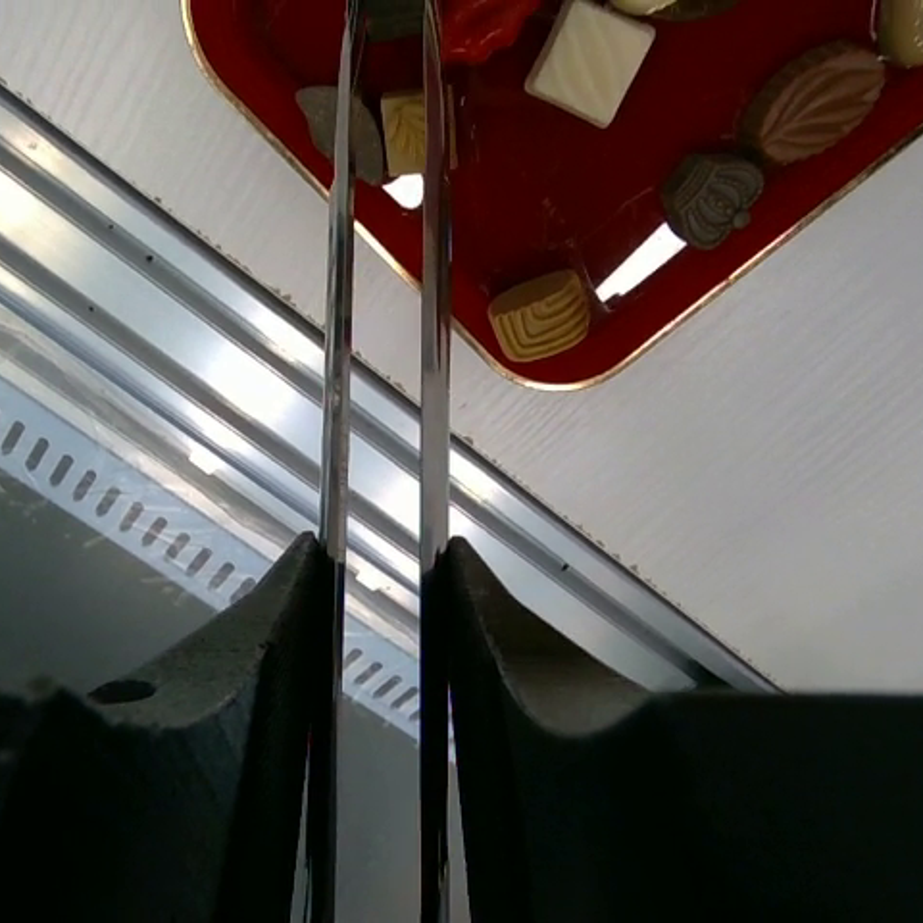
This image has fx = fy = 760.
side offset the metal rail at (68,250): Left: 11.0 centimeters.
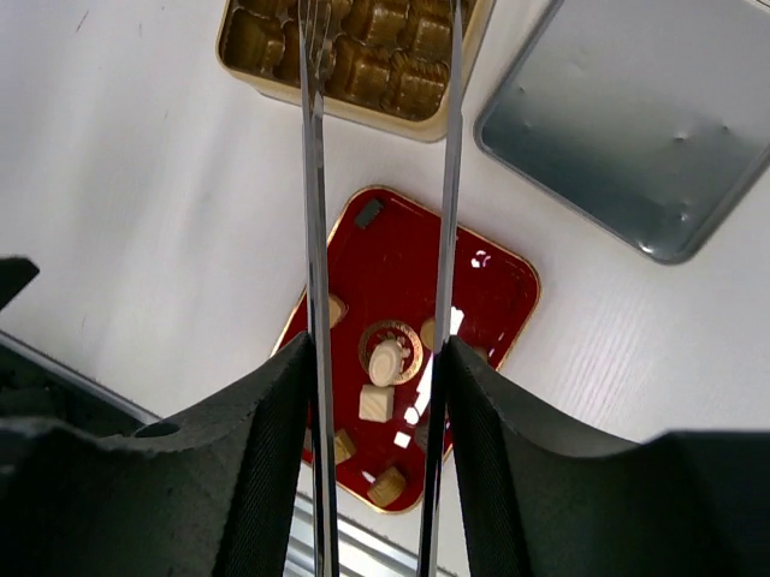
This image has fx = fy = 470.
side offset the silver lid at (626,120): Right: 17.6 centimeters.
